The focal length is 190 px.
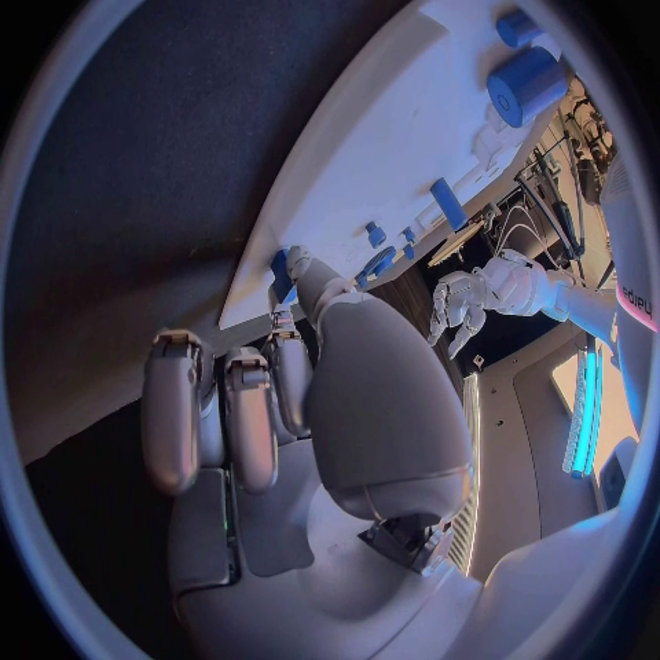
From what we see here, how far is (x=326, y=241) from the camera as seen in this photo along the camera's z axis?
116 millimetres

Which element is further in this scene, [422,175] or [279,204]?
[422,175]

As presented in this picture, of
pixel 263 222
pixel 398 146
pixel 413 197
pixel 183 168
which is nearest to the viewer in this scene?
pixel 183 168

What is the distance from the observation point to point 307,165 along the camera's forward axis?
0.214 feet

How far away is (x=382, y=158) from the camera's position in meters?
0.07

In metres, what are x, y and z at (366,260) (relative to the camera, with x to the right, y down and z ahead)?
(0.060, -0.082, 0.260)

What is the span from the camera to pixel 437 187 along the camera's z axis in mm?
119

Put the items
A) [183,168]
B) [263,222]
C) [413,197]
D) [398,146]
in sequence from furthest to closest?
[413,197] > [263,222] > [398,146] > [183,168]

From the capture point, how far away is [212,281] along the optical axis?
109 millimetres

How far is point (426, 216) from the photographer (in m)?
0.21

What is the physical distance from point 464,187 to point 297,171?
24.6 cm

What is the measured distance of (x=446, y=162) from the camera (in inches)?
3.96

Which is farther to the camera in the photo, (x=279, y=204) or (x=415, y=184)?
(x=415, y=184)

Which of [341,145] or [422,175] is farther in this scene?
[422,175]

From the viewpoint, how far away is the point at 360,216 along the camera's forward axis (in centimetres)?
11.2

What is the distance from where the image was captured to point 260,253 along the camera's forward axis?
10.8 cm

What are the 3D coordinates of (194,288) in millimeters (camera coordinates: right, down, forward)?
(-85, -22, 101)

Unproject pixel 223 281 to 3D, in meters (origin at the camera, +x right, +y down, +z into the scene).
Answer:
(-0.072, -0.028, 0.117)

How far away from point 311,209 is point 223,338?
0.578 ft

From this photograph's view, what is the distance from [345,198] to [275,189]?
0.04 metres

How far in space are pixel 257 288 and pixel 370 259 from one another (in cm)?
18.3

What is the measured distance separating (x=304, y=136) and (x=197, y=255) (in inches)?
2.82

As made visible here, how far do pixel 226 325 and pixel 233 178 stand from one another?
128 mm
